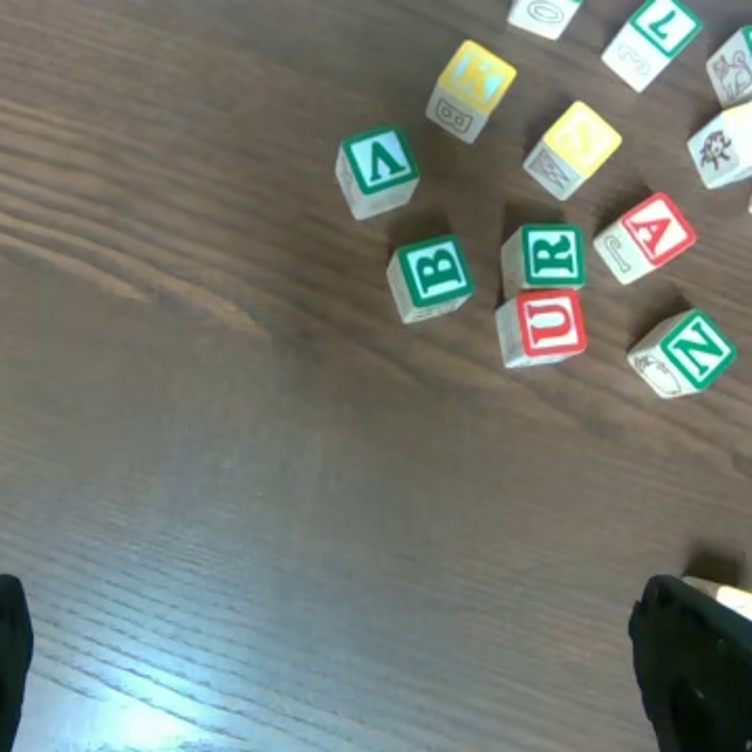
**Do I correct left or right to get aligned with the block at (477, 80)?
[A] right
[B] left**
[A]

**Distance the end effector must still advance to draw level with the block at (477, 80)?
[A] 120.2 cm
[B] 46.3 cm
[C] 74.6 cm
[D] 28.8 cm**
[D]

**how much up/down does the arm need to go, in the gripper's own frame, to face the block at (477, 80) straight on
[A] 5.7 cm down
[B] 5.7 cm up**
[B]

